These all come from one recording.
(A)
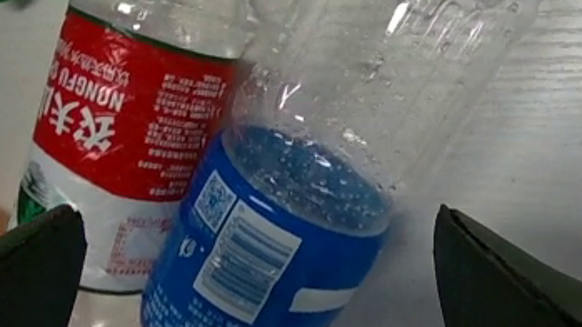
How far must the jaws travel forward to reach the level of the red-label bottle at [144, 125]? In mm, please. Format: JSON {"estimate_mm": 57}
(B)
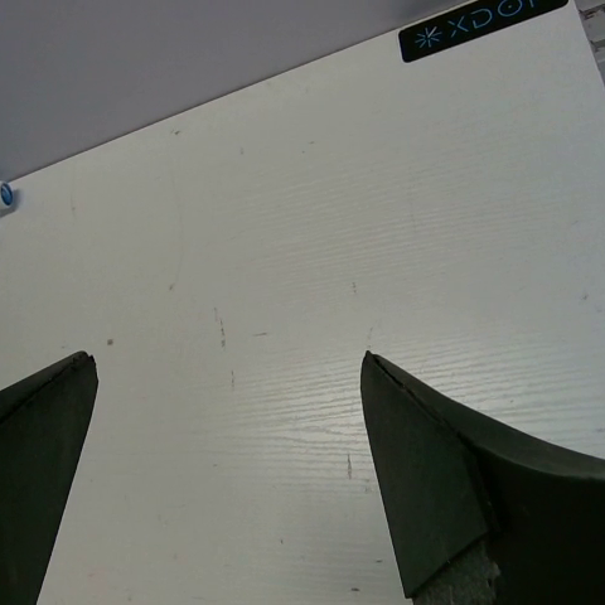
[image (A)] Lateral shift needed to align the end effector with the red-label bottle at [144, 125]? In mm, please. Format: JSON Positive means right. {"right_mm": -39}
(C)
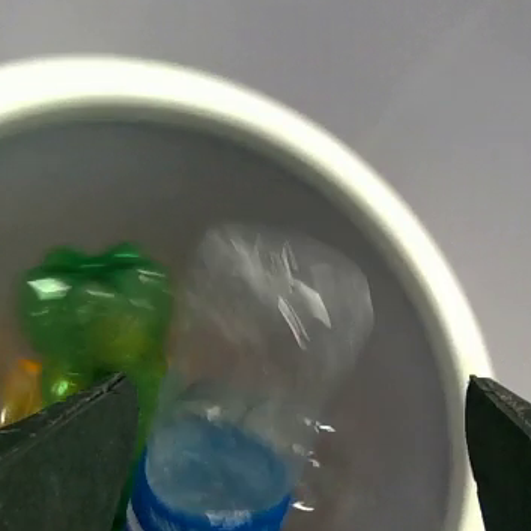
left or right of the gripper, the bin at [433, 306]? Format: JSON {"estimate": "right"}
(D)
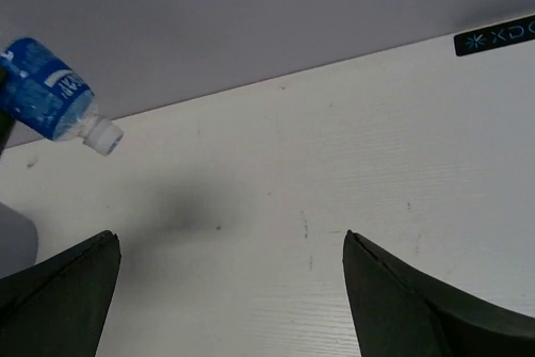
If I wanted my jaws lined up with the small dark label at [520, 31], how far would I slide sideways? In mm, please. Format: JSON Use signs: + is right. {"right_mm": 288}
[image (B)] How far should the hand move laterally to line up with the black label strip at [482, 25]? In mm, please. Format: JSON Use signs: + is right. {"right_mm": 175}
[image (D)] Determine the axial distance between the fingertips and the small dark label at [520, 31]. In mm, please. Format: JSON {"estimate_mm": 325}
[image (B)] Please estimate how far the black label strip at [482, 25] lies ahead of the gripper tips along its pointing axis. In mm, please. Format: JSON {"estimate_mm": 306}
